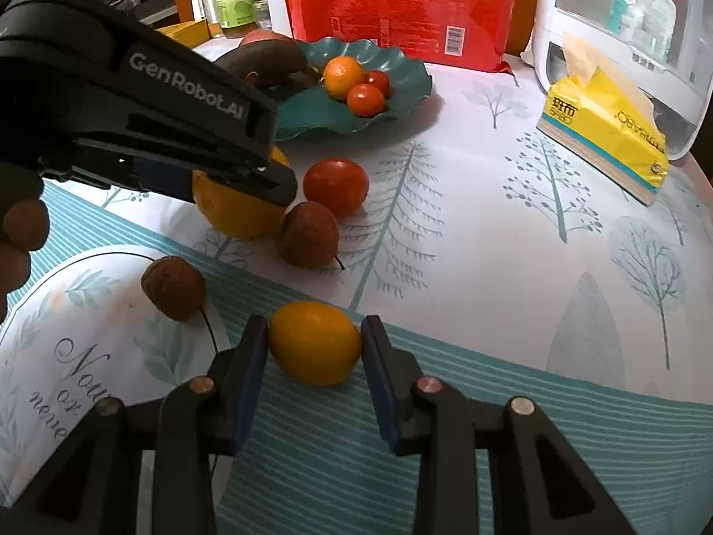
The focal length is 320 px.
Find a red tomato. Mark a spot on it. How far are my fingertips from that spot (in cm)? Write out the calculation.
Where the fingertips would meet: pixel (316, 328), depth ≈ 12.9 cm
Red tomato: pixel (335, 187), depth ≈ 16.7 cm
Ahead = object depth − fingertip depth = 16.7 − 12.9 = 3.8 cm
Right of the fingertips ≈ 1.0 cm
Down from the fingertips ≈ -6.5 cm
Total distance = √(ahead² + right² + down²) = √(3.8² + 1.0² + (-6.5)²) = 7.6 cm
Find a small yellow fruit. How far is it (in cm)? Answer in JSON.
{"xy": [313, 348], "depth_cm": 10.8}
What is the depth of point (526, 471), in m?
0.042
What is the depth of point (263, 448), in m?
0.109
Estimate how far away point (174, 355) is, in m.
0.138
